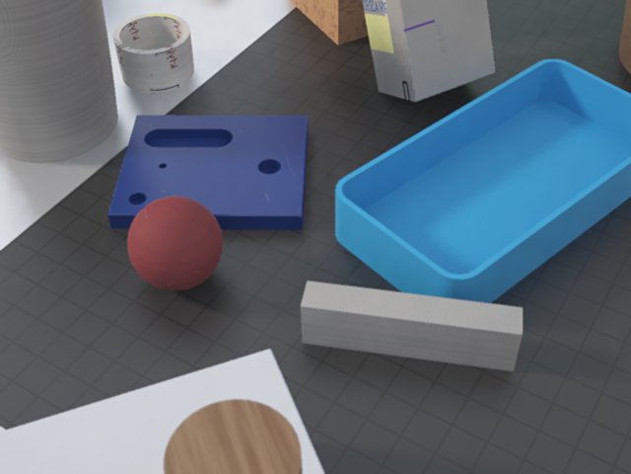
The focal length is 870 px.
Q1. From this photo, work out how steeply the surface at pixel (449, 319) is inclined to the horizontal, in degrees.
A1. 1 degree

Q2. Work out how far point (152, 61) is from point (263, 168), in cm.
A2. 9.5 cm

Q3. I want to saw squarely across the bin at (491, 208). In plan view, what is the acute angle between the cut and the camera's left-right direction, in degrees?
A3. 50 degrees

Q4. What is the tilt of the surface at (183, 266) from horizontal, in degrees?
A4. 76 degrees

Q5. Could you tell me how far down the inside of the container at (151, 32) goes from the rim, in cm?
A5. 2.3 cm

